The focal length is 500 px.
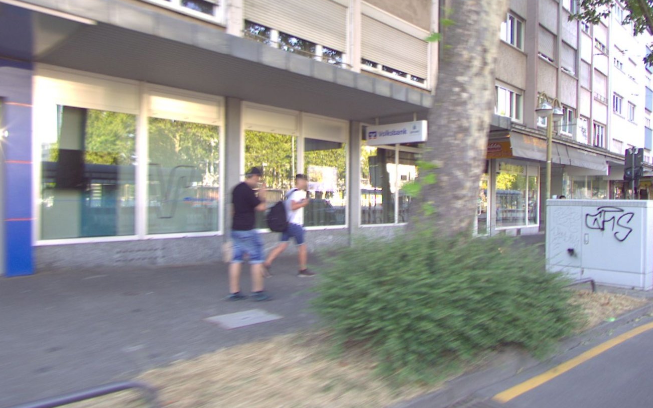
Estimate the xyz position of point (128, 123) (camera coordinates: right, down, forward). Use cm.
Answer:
(-339, -133, 852)

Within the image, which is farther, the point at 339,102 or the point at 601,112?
the point at 601,112

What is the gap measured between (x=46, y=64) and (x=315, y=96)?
4617 millimetres

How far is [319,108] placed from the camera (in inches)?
434

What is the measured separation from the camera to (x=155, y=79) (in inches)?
330

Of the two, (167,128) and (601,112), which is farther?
(601,112)

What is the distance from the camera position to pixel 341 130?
12.1m

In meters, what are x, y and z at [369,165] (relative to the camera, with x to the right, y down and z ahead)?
(1.18, -1.02, 13.68)

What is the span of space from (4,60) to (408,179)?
5.74m

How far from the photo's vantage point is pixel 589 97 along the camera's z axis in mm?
26495

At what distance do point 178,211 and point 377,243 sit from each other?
5.92 meters

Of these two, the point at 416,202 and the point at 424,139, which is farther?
the point at 416,202

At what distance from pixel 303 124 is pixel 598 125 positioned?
23.6m

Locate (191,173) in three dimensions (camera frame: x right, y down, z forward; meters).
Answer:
(-2.53, -0.55, 9.33)

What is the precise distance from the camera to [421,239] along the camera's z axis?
442cm

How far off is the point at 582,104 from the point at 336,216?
1895cm

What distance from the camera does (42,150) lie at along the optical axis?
299 inches

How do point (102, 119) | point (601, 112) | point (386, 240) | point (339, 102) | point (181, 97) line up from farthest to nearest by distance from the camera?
point (601, 112)
point (339, 102)
point (181, 97)
point (102, 119)
point (386, 240)

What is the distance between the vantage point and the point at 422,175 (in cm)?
478

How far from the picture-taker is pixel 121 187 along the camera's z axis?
8479mm

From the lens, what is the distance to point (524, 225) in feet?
66.1

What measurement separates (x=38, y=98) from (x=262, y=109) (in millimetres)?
4213

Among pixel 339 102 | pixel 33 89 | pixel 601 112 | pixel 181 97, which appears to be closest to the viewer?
pixel 33 89
